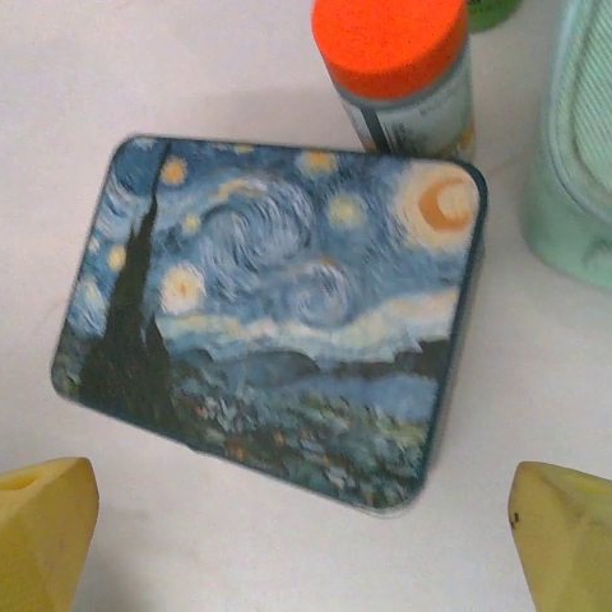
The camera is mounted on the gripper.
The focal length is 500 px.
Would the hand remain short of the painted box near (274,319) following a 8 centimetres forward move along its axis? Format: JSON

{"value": true}

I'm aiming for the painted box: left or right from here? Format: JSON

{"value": "left"}

